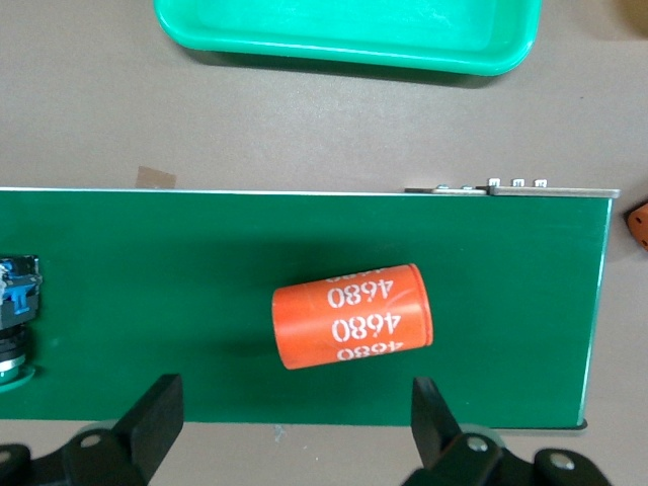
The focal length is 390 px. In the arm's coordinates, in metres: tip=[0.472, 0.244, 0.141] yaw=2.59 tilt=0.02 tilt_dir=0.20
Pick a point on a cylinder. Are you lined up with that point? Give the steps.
Cylinder: at (353, 329)
Where the gripper would land: (305, 352)
Gap right in the picture ≈ 0.024 m
Gap up in the picture ≈ 0.012 m
Picture right, in the arm's axes = (cos(yaw), sin(yaw)) = (cos(2.59), sin(2.59)) = (-0.852, 0.524)
Picture up, in the arm's axes = (-sin(yaw), cos(yaw)) = (-0.524, -0.852)
Move = gap right · picture right + gap up · picture up = 0.024 · (-0.852, 0.524) + 0.012 · (-0.524, -0.852) = (-0.027, 0.002) m
Target = tip + move = (0.472, 0.244) + (-0.027, 0.002) = (0.445, 0.246) m
Length of the move = √((-0.027)² + 0.002²) = 0.027 m
Lined up (within 0.02 m)? 0.027 ≥ 0.02, so no
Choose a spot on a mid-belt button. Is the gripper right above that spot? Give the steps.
Mid-belt button: at (15, 319)
Where the gripper would land: (305, 352)
Gap right in the picture ≈ -0.170 m
Gap up in the picture ≈ 0.009 m
Picture right, in the arm's axes = (cos(yaw), sin(yaw)) = (cos(2.59), sin(2.59)) = (-0.852, 0.524)
Picture up, in the arm's axes = (-sin(yaw), cos(yaw)) = (-0.524, -0.852)
Move = gap right · picture right + gap up · picture up = -0.170 · (-0.852, 0.524) + 0.009 · (-0.524, -0.852) = (0.140, -0.097) m
Target = tip + move = (0.472, 0.244) + (0.140, -0.097) = (0.612, 0.147) m
Length of the move = √(0.140² + (-0.097)²) = 0.170 m
Lined up (within 0.02 m)? 0.170 ≥ 0.02, so no
